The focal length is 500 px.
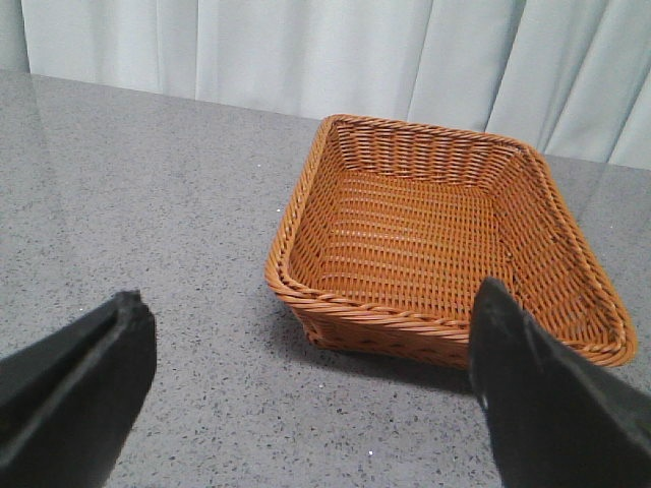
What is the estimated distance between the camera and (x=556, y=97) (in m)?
0.69

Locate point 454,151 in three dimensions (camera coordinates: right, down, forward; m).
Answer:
(0.148, -0.080, 0.579)

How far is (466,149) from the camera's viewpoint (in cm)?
57.7

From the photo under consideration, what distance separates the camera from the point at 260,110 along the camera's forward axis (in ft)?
2.47

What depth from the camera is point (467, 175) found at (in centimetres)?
58.5

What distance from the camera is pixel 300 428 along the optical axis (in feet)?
1.01

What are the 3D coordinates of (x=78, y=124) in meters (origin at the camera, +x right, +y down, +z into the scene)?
(-0.312, -0.122, 0.633)

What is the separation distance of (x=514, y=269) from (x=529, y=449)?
39.5cm

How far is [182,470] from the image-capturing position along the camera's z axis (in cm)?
27.7

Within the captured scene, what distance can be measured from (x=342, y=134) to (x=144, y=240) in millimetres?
252

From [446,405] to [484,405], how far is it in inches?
10.11

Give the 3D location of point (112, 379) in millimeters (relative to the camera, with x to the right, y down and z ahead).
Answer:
(-35, 26, 83)

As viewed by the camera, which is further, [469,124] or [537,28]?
[469,124]

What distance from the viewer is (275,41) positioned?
69.8cm

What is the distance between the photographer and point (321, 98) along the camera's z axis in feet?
2.42

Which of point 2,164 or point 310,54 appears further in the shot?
point 310,54

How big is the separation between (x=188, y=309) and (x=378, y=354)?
14.7 cm

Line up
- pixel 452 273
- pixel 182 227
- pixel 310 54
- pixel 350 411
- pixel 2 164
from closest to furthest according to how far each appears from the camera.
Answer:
pixel 350 411
pixel 452 273
pixel 182 227
pixel 2 164
pixel 310 54

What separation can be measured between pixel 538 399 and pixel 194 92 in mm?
739

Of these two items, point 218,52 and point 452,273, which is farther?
point 218,52

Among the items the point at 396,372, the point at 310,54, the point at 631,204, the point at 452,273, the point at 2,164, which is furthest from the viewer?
the point at 310,54

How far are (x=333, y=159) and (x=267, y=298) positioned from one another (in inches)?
8.08

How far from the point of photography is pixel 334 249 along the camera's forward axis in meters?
0.45
